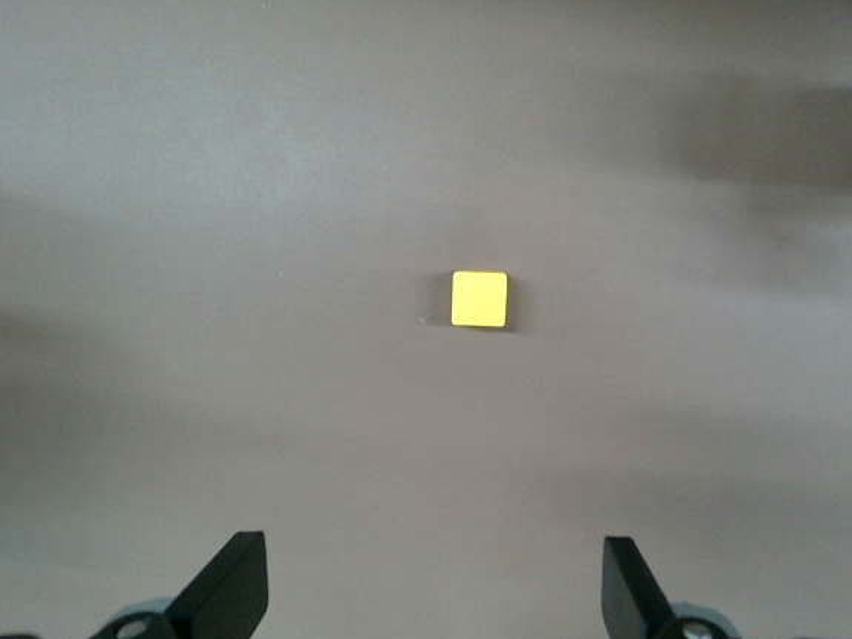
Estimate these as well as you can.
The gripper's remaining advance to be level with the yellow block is 37 centimetres.
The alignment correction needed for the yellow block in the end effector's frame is 2 centimetres to the right and 6 centimetres up.
